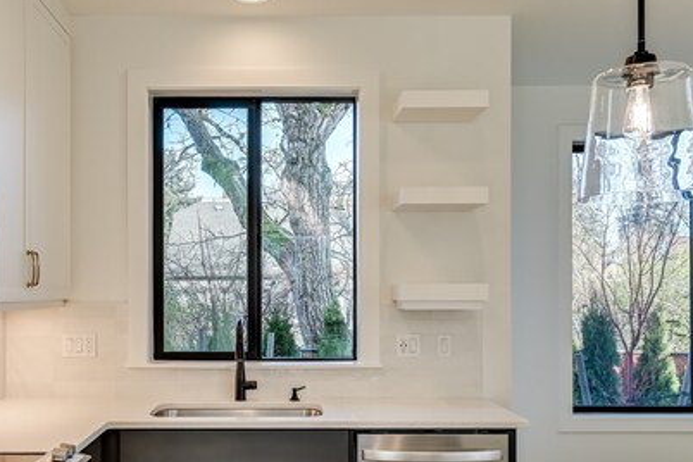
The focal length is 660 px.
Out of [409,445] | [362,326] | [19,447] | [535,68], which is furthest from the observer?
[535,68]

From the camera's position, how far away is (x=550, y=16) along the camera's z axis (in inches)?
124

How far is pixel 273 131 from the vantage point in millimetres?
3192

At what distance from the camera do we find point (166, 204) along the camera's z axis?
3080mm

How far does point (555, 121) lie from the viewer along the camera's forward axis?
161 inches

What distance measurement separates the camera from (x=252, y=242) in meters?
3.11

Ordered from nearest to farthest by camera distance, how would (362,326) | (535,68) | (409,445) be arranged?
(409,445), (362,326), (535,68)

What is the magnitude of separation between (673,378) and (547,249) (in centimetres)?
108

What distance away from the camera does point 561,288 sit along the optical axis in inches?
157

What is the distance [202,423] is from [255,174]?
4.09 feet

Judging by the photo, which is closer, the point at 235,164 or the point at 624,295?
the point at 235,164

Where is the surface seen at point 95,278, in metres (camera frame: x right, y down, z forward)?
(-1.14, 0.21, 2.89)

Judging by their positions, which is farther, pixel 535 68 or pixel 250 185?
pixel 535 68

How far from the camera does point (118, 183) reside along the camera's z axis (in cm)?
294

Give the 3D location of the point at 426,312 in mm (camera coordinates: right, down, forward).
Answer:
(357, 376, 3049)

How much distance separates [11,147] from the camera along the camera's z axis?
7.22ft

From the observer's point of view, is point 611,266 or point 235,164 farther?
point 611,266

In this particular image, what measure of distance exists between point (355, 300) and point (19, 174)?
5.11 feet

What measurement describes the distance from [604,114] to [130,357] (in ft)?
7.11

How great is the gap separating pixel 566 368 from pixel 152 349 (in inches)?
93.9

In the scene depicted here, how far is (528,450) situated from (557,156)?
68.1 inches

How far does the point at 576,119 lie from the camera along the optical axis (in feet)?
13.4

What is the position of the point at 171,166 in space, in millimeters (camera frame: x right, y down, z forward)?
(-838, -309, 3107)
